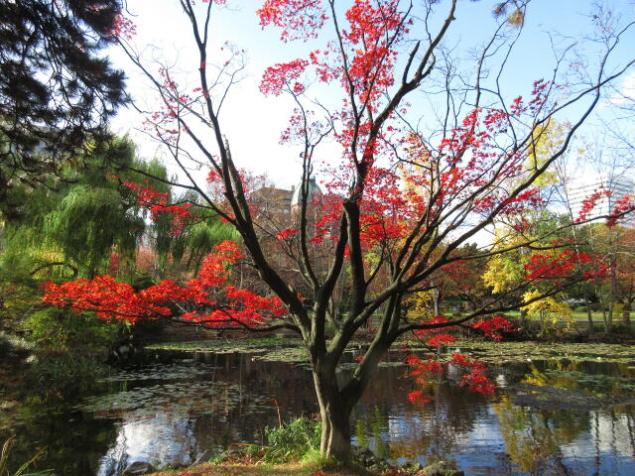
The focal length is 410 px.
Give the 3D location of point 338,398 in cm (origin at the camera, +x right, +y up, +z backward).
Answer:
(24, -178, -457)

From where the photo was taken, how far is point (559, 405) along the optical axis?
829 centimetres

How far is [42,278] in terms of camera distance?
12680 millimetres

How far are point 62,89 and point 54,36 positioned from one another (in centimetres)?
53

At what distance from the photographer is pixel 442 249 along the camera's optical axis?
16.9 meters

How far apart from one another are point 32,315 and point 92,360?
2.03 meters

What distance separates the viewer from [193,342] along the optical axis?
1970 cm

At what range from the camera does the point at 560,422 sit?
7.22m

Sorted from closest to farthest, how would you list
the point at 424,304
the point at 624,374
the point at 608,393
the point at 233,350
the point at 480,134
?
the point at 480,134, the point at 608,393, the point at 624,374, the point at 233,350, the point at 424,304

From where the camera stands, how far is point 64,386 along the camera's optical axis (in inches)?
397

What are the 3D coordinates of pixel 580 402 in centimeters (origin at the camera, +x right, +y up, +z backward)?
(539, -336, -841)

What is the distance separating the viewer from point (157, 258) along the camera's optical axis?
18188mm

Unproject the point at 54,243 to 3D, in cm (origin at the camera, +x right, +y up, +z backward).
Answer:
(-867, -18, -1352)

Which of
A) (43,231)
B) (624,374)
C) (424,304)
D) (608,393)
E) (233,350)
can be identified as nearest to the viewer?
(608,393)

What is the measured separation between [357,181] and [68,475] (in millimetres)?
5350

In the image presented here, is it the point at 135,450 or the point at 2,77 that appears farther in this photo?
the point at 135,450

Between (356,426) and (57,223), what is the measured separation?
11.6 metres

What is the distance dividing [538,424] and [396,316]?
13.8 feet

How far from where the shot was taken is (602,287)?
20688 millimetres

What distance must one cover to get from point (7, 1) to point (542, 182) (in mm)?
16647

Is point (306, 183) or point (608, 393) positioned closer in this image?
point (306, 183)

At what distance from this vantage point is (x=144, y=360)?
1477 centimetres

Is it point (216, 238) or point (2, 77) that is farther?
point (216, 238)
